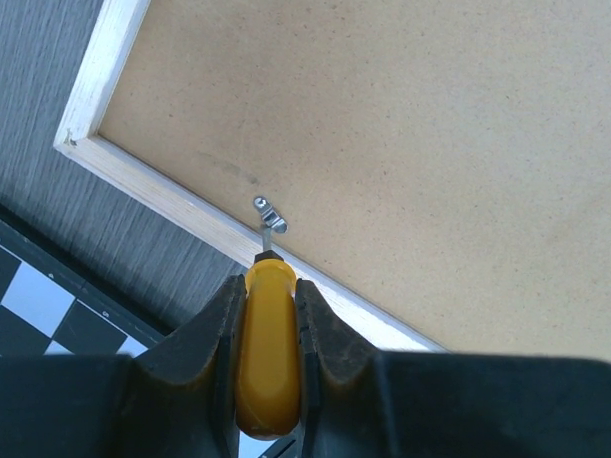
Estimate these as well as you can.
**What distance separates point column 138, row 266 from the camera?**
9.7 inches

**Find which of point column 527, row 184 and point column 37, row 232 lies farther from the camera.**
Point column 37, row 232

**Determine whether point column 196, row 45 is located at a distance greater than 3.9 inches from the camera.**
Yes

